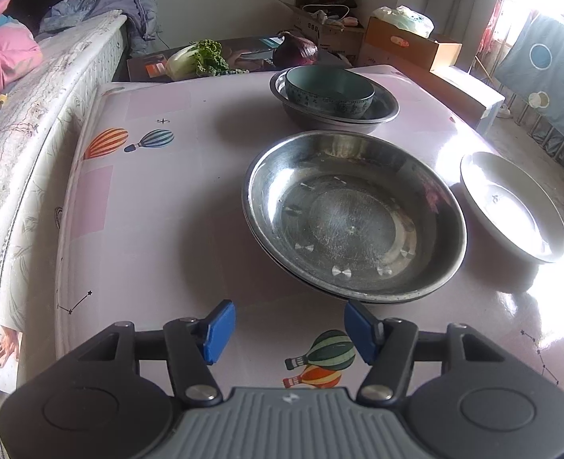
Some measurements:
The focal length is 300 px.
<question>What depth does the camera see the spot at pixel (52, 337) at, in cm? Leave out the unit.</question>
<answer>28.6</answer>
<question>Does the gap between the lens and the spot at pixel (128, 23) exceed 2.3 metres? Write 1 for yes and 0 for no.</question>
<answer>0</answer>
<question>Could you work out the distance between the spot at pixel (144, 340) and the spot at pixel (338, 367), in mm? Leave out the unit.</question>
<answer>145</answer>
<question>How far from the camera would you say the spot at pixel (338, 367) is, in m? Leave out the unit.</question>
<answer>0.187</answer>
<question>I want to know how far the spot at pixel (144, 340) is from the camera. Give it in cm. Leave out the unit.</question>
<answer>8.5</answer>
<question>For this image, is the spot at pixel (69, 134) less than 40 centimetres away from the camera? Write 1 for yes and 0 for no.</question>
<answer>0</answer>
